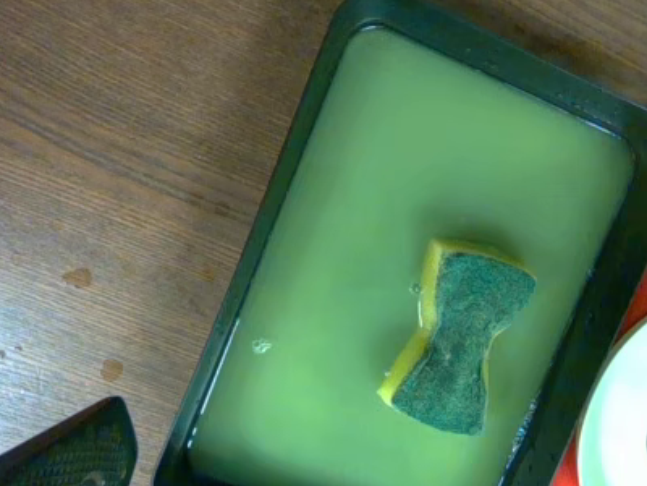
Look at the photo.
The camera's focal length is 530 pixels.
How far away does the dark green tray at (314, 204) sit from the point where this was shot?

around 280 mm

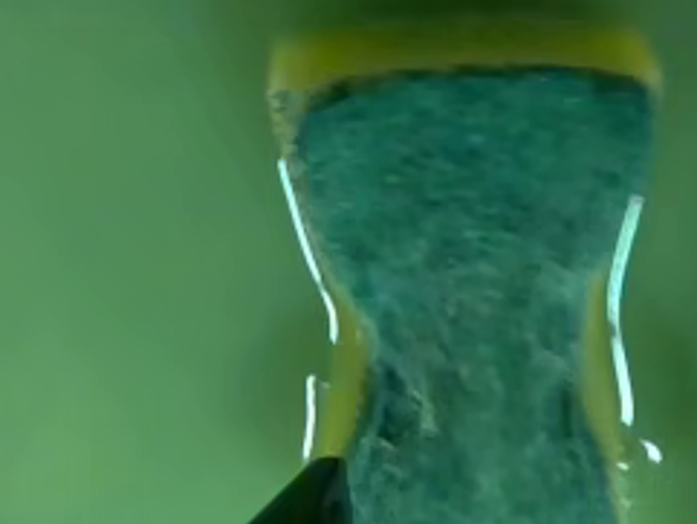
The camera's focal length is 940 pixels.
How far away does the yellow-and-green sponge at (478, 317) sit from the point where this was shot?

around 141 mm

